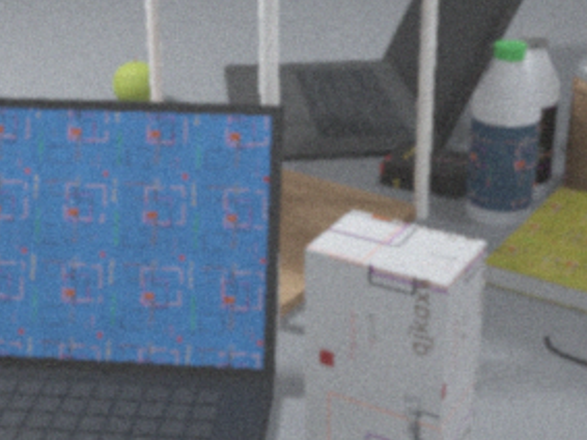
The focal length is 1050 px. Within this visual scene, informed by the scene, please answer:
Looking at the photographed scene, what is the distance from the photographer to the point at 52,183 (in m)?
0.80

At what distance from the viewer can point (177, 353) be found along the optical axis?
0.79 m

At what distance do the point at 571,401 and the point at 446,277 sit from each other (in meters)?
0.25

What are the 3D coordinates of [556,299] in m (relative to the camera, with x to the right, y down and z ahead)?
(0.227, 0.068, 0.915)

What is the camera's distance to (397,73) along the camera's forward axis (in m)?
1.44

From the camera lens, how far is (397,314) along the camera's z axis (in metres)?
0.61

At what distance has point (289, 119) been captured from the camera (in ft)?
4.26

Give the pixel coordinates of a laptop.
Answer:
(386, 88)

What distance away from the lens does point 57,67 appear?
153.4 centimetres

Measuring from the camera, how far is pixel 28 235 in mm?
799

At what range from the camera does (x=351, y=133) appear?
1249mm

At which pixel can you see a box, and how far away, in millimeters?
(442, 171), 1110 millimeters

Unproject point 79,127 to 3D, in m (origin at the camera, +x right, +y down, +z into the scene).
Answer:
(-0.162, -0.070, 0.792)
